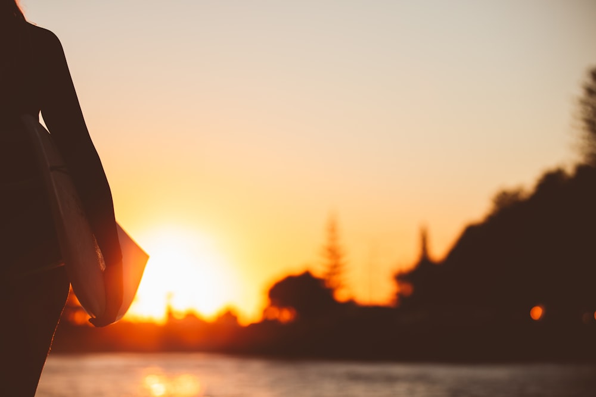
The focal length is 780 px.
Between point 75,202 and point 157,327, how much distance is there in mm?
76858

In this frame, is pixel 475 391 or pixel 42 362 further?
pixel 475 391

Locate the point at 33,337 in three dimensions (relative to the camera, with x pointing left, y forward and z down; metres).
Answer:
(0.51, 1.51, 0.27)

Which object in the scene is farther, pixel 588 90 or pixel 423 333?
pixel 423 333

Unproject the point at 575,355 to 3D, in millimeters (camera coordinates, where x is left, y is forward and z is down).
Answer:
(-15734, 44219, 8923)

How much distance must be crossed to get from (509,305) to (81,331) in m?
39.1

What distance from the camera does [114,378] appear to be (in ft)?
86.7

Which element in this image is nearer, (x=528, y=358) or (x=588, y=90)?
(x=588, y=90)

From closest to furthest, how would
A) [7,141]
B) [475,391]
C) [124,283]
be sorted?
[7,141] → [124,283] → [475,391]

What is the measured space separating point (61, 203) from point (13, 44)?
1.17ft

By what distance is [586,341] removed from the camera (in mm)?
44250

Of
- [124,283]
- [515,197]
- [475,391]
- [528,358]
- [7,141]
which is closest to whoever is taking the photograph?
[7,141]

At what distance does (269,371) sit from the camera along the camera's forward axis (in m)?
32.5

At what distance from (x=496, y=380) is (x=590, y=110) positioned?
64.7 ft

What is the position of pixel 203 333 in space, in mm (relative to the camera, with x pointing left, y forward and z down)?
(8799, 72625, 12546)

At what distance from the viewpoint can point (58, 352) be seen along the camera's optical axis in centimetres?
7000

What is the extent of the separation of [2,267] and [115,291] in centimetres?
35

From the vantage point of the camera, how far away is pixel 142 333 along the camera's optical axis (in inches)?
2945

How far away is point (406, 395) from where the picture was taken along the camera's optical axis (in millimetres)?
17859

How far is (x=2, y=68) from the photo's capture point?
153cm

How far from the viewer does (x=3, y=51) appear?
1.55 meters

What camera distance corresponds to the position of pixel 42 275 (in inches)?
59.9

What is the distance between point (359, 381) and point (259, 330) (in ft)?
146
